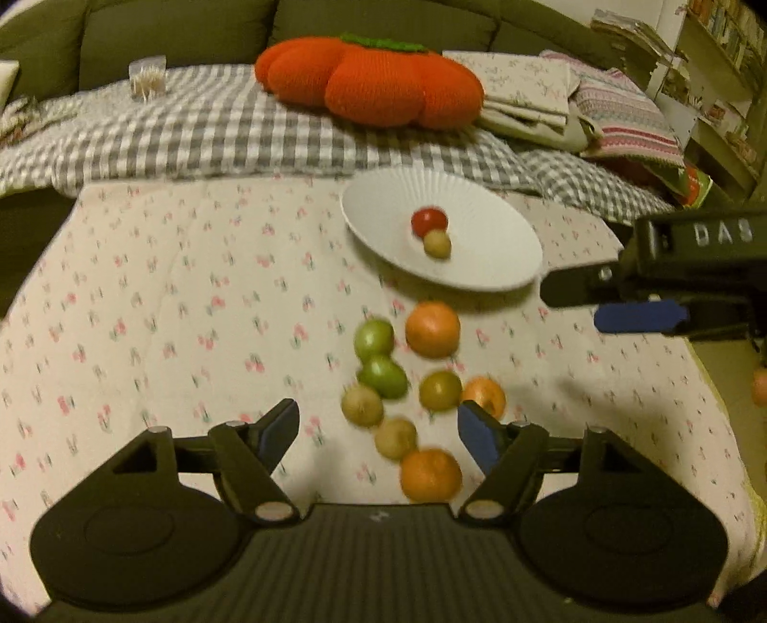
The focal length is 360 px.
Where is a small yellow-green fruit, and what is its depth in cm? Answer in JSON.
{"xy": [437, 243], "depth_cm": 33.4}
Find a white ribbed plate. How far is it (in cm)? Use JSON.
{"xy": [383, 191], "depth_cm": 37.3}
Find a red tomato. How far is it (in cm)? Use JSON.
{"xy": [428, 221], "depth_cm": 34.1}
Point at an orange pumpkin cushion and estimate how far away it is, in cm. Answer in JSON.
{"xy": [374, 86], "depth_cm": 36.7}
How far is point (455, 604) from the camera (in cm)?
3.8
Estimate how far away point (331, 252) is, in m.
0.32
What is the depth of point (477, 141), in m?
0.51
